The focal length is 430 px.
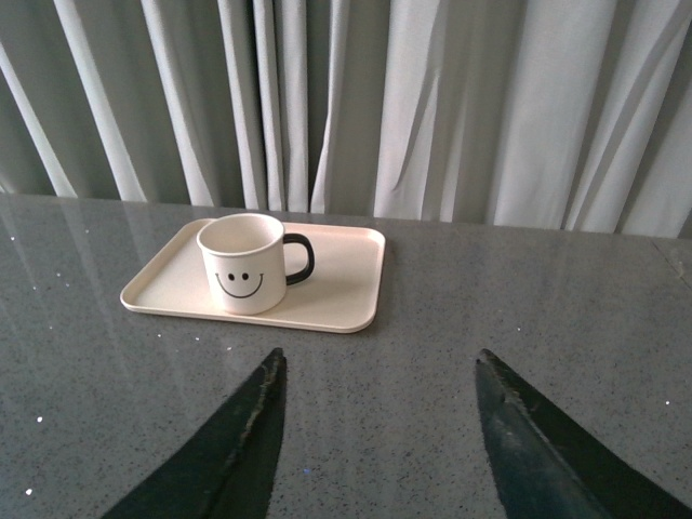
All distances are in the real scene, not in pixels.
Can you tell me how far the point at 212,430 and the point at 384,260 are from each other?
533 millimetres

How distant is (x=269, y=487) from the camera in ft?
0.27

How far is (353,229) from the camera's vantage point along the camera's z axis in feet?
2.12

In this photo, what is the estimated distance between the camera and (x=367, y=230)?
64.0cm

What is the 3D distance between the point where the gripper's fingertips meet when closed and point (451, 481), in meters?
0.28

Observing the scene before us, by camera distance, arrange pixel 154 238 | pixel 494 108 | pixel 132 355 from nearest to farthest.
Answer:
pixel 132 355
pixel 494 108
pixel 154 238

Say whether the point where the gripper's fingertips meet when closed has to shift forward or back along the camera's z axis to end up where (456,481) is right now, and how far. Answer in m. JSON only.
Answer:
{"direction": "forward", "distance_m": 0.227}

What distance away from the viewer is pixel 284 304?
51.1 cm

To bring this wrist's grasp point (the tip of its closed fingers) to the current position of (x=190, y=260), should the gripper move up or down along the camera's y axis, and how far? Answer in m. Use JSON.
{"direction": "up", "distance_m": 0.029}

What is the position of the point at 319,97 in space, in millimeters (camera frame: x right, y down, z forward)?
(-39, -241, 622)

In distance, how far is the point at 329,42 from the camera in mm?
577

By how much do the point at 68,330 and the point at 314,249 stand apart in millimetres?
316

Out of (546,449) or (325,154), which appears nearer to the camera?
(546,449)

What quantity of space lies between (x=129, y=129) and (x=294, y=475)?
0.61 m

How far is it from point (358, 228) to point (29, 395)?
43.5 cm

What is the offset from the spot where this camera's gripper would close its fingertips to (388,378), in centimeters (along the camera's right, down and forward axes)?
(3.3, 8.8, 31.6)

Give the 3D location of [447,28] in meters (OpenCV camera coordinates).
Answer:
(0.122, -0.285, 0.516)

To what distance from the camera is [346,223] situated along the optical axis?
0.69 m

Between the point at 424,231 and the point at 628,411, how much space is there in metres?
0.37

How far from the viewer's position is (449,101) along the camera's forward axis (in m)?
0.57

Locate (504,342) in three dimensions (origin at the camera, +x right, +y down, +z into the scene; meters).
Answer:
(0.169, 0.083, 0.458)

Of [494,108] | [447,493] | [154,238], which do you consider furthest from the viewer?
[154,238]

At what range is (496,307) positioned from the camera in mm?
508

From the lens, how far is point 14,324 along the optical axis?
0.48m

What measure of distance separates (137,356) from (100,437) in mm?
97

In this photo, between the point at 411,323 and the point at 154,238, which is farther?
the point at 154,238

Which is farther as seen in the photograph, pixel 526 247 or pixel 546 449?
pixel 526 247
